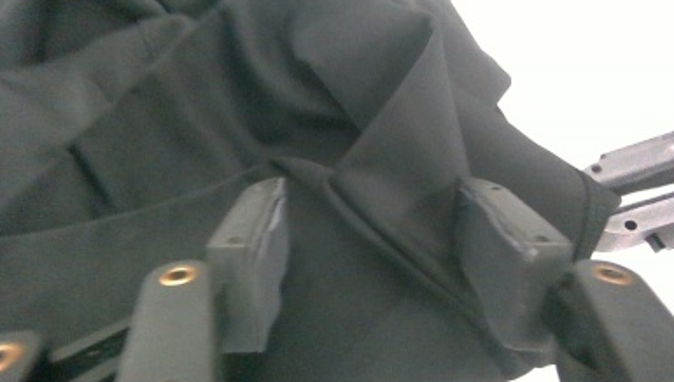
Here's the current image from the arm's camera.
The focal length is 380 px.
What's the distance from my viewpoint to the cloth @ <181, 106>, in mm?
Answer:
144 millimetres.
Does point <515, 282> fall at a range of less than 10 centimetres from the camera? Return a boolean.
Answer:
True
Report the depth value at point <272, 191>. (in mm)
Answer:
96 millimetres.
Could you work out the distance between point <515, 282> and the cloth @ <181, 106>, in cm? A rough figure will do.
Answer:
13 centimetres.
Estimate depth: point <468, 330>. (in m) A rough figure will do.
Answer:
0.10 metres.
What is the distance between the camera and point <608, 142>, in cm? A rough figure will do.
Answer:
21 centimetres.
